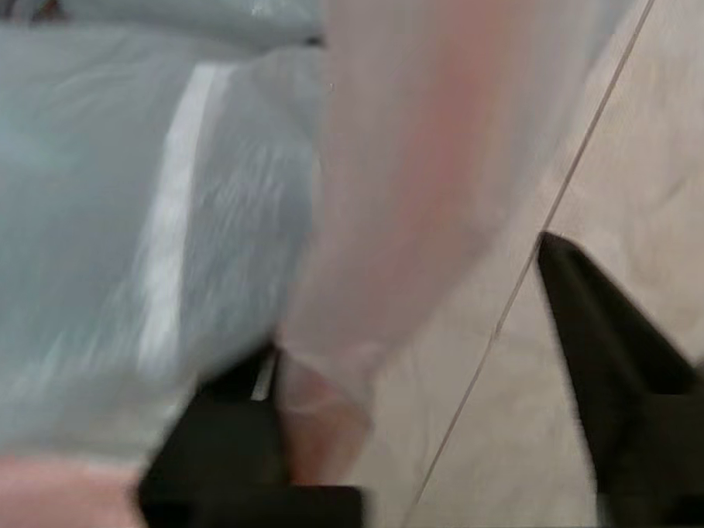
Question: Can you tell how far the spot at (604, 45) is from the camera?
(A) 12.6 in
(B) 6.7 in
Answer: A

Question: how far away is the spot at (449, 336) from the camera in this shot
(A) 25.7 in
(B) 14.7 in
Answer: B

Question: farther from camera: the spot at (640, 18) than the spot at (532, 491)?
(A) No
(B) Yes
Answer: A

